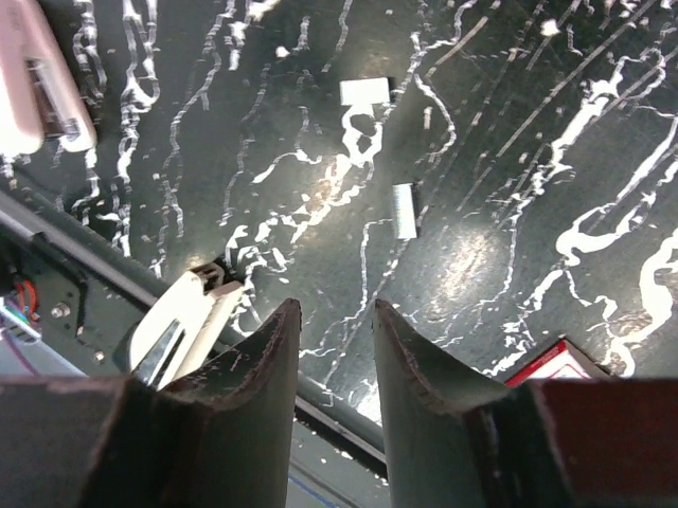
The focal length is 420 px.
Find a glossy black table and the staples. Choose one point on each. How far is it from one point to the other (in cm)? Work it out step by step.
Glossy black table: pixel (466, 266), depth ≈ 23.4 cm
Staples: pixel (403, 210), depth ≈ 23.7 cm
Difference in the image plane ≈ 4.8 cm
Depth difference = 23.7 - 23.4 = 0.3 cm
Total distance = sqrt(difference in the image plane^2 + depth difference^2) = sqrt(4.8^2 + 0.3^2) = 4.8 cm
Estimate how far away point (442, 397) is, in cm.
6.5
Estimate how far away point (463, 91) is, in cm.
20.5
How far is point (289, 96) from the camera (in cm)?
24.0
